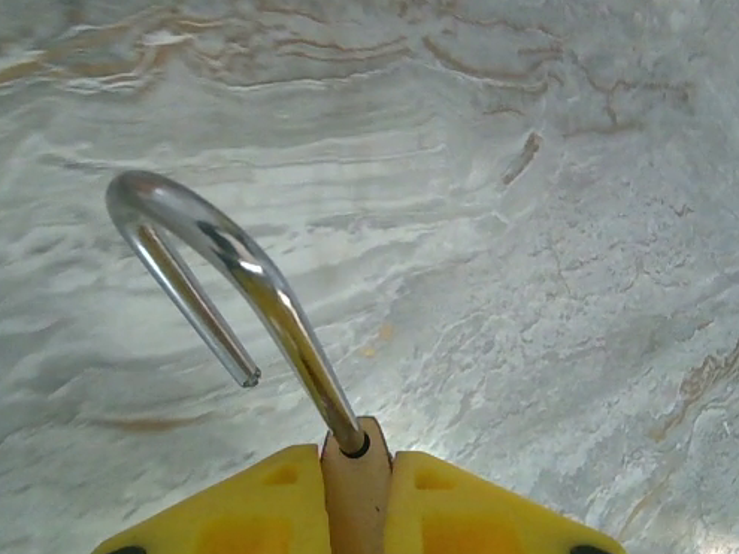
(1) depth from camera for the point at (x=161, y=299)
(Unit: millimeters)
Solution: 127 millimeters.
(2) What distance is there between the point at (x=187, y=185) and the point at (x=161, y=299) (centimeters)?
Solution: 2.6 centimeters.
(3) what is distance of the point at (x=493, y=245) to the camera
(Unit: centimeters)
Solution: 17.6 centimeters.
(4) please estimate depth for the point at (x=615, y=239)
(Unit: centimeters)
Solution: 20.6 centimeters.
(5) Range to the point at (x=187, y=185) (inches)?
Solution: 5.1 inches.
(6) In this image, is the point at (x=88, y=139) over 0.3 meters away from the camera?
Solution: No.
